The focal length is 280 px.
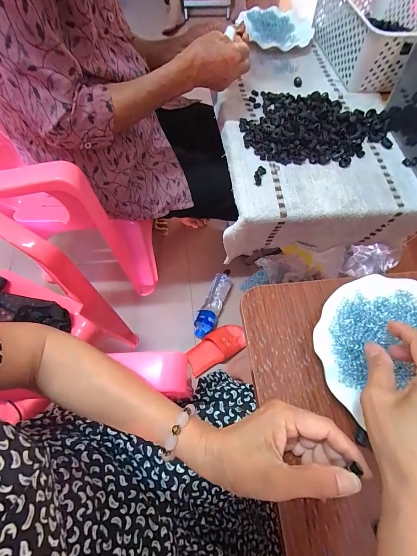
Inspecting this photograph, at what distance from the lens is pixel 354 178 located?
479 mm

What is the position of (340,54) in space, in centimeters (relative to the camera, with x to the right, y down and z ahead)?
(27.8, -47.0, 58.4)

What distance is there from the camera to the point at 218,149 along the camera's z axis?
1.860 feet

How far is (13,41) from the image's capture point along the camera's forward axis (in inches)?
13.50

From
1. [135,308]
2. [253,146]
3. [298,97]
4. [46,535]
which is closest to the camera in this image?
[46,535]

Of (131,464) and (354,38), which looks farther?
(354,38)

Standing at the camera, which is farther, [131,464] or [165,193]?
[165,193]

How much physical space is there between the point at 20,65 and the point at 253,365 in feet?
1.573

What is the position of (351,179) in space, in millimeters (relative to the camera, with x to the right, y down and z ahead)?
(246, -171, 478)

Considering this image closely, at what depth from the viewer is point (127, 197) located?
575 millimetres

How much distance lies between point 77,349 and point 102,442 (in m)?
0.150

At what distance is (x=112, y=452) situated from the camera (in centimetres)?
35.9

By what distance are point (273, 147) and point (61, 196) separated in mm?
383

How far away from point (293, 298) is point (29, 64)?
456 mm

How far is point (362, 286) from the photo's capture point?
33.8cm

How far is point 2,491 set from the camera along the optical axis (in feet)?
0.619

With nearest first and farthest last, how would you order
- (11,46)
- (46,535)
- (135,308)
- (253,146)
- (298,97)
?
(46,535) < (11,46) < (253,146) < (298,97) < (135,308)

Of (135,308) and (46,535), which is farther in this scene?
(135,308)

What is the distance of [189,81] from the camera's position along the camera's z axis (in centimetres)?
44.7

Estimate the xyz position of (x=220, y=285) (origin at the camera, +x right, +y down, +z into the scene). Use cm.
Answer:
(3.8, 2.2, 87.4)

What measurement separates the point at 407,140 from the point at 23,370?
0.696m

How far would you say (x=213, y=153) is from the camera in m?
0.575

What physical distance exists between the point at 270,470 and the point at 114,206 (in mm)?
531
